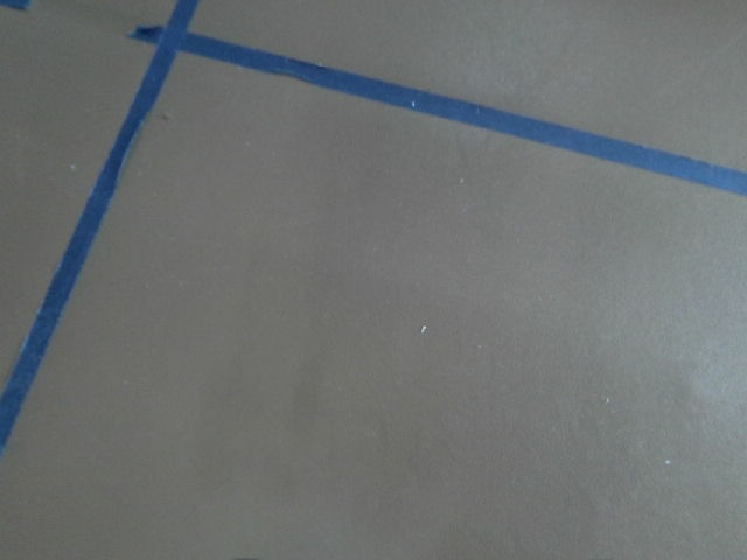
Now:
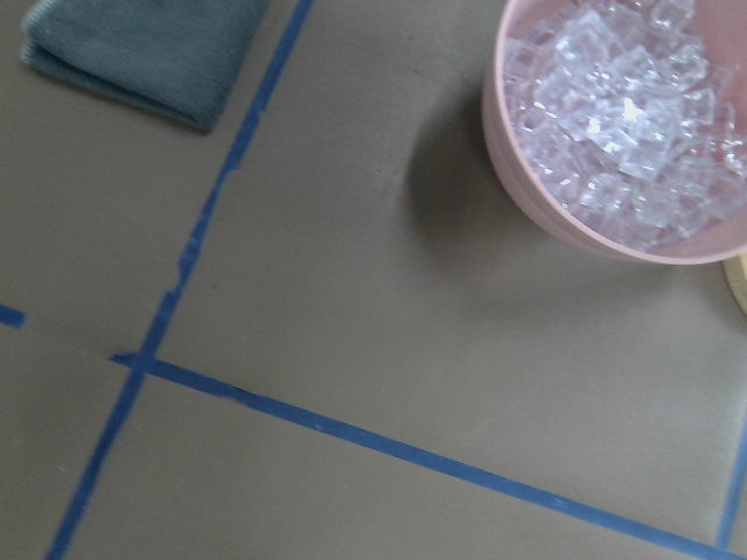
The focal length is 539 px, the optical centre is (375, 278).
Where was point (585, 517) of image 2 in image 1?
out of view
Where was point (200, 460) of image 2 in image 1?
[251, 152]
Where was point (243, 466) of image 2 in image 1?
[310, 158]
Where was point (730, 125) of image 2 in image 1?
out of view
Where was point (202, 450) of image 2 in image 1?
[253, 140]
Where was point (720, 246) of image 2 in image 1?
out of view
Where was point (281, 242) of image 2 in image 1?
out of view
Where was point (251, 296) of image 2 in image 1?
out of view
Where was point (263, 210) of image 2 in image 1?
out of view
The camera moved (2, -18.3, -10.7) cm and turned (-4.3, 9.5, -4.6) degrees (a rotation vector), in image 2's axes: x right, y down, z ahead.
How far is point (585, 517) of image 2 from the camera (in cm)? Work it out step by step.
Same point in image 1: out of view, so can't triangulate
Estimated depth ≈ 35.2 cm
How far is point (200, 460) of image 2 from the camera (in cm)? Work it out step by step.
Same point in image 1: (251, 152)
Lens distortion: small
Without the rotation = (251, 152) rotated by (4.3, -9.5, 4.6) degrees = (162, 86)
Shift in y = 86 - 460 = -374 px
Pixels from centre = 86 - 278 = -192 px
Depth = (focal length × move down - pixels from centre × move ahead) / shift = (539 × (-18.3) - (-192) × (-10.7)) / (-374) = (-9863.7 - 2054.4) / (-374) = -11918.1 / (-374) = 31.9 cm
